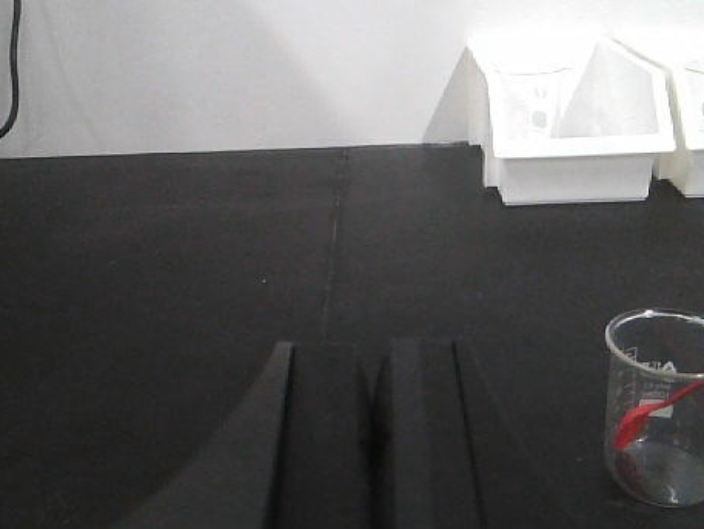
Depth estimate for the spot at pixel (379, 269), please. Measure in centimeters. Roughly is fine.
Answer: 57 cm
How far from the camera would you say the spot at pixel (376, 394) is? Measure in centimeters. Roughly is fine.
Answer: 11 cm
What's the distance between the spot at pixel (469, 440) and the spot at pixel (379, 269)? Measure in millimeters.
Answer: 484 mm
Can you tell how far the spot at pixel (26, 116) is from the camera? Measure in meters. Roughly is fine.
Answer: 0.85 m
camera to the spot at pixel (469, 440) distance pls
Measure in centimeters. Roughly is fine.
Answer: 9 cm
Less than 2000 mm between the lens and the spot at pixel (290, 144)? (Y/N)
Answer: Y
